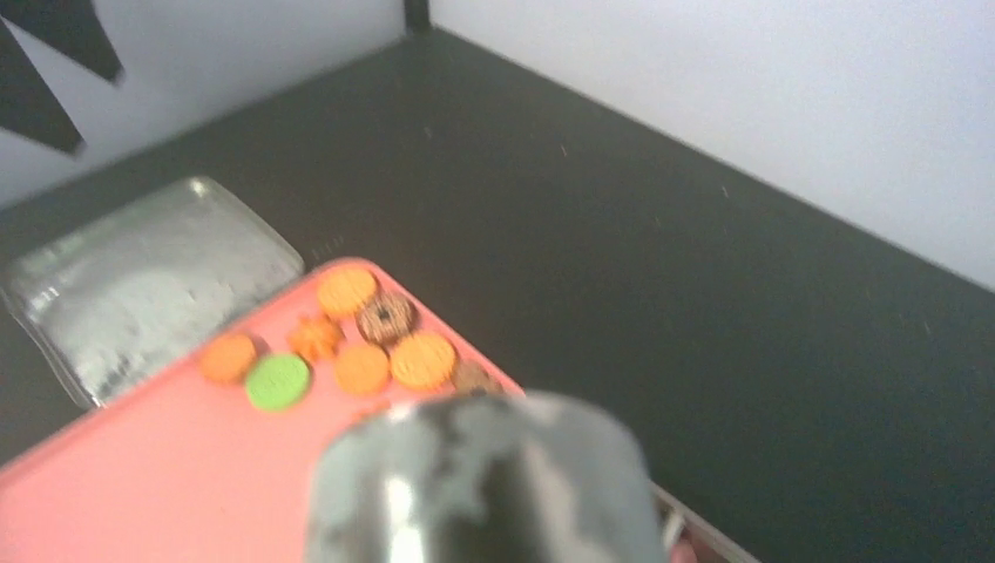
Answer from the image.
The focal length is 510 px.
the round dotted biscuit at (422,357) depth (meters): 0.371
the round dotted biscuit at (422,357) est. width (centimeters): 4.6
